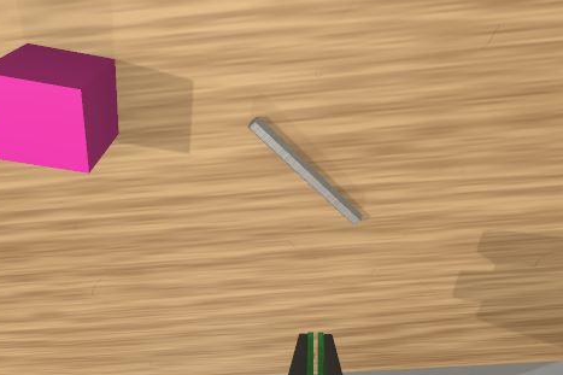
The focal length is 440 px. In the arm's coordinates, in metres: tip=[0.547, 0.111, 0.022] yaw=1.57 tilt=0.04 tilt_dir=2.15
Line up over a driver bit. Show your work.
Driver bit: at (304, 169)
Spot straight below the gripper: (309, 189)
Offset right in the image ~ -0.002 m
Offset up in the image ~ 0.013 m
Image right, in the arm's axes = (cos(yaw), sin(yaw)) = (cos(1.57), sin(1.57)) = (0.001, 1.000)
Image up, in the arm's axes = (-sin(yaw), cos(yaw)) = (-1.000, 0.001)
Move = offset right * image right + offset up * image up = -0.002 * (0.001, 1.000) + 0.013 * (-1.000, 0.001) = (-0.013, -0.002) m
Target = tip + move = (0.547, 0.111) + (-0.013, -0.002) = (0.534, 0.109) m
Distance to move = sqrt((-0.013)**2 + (-0.002)**2) = 0.013 m
Lined up already (within 0.02 m)? 0.013 < 0.02, so yes
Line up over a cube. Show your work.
Cube: at (51, 106)
Spot straight below the gripper: (309, 189)
Offset right in the image ~ -0.075 m
Offset up in the image ~ 0.050 m
Image right, in the arm's axes = (cos(yaw), sin(yaw)) = (cos(1.57), sin(1.57)) = (0.001, 1.000)
Image up, in the arm's axes = (-sin(yaw), cos(yaw)) = (-1.000, 0.001)
Move = offset right * image right + offset up * image up = -0.075 * (0.001, 1.000) + 0.050 * (-1.000, 0.001) = (-0.050, -0.075) m
Target = tip + move = (0.547, 0.111) + (-0.050, -0.075) = (0.497, 0.036) m
Distance to move = sqrt((-0.050)**2 + (-0.075)**2) = 0.090 m
Lined up already (within 0.02 m)? 0.090 >= 0.02, so no
